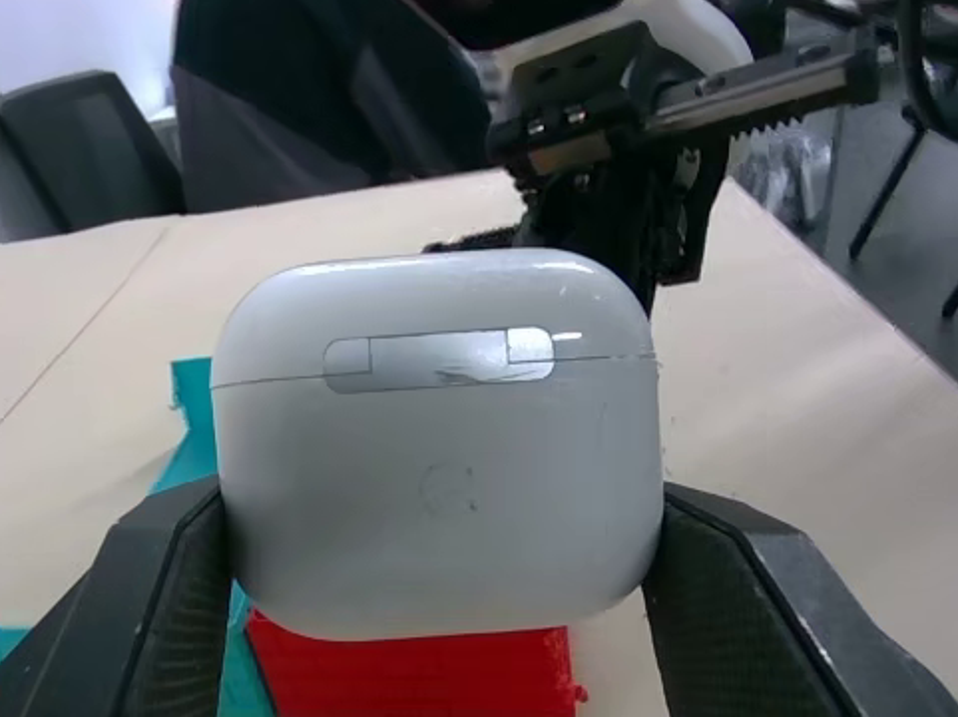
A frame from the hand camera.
**Set the gripper width for the case @ (445, 439): how wide is it? Round it. Tell me briefly.**
I'd say 5 cm.

**What's the range from the camera to the case @ (445, 439)? Round it. Tell me briefly.**
Roughly 9 cm.

